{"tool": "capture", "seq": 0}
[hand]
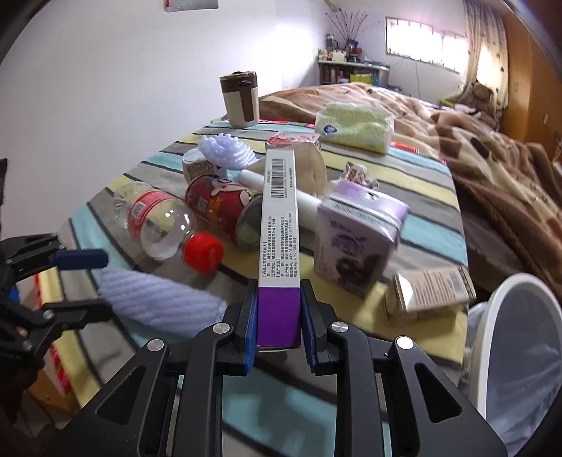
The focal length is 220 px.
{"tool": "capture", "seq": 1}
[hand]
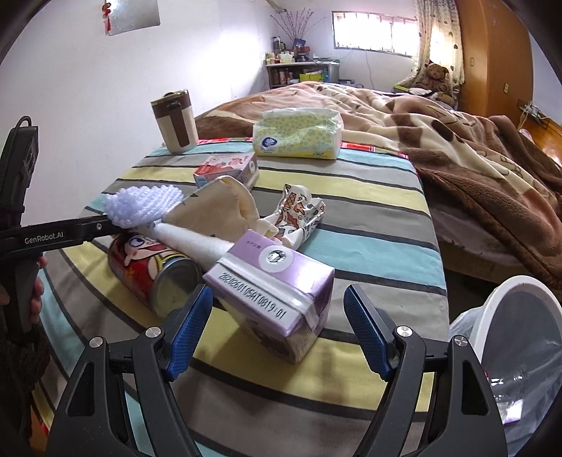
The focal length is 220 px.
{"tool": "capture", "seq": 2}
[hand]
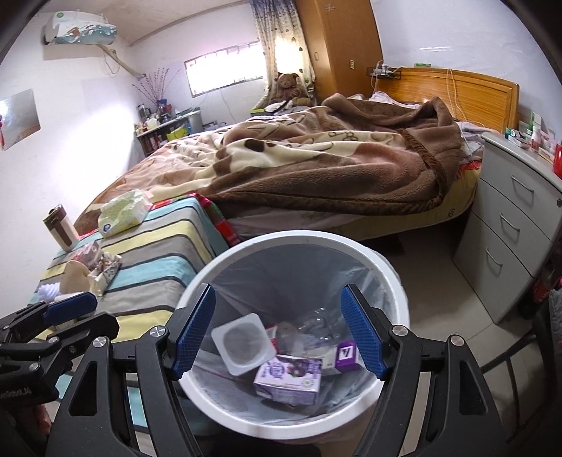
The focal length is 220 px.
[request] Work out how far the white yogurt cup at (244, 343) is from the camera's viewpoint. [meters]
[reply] approx. 0.221 m
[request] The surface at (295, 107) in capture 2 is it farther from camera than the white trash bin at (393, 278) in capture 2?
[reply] yes
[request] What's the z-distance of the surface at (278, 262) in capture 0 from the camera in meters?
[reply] approx. 0.111 m
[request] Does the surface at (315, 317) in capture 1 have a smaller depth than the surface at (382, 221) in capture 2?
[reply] yes
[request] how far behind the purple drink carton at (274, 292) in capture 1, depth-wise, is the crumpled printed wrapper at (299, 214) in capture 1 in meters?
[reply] approx. 0.104 m
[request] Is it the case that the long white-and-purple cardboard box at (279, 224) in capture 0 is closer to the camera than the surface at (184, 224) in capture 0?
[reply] yes
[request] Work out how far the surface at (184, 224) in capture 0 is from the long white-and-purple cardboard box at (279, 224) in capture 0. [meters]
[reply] approx. 0.091 m
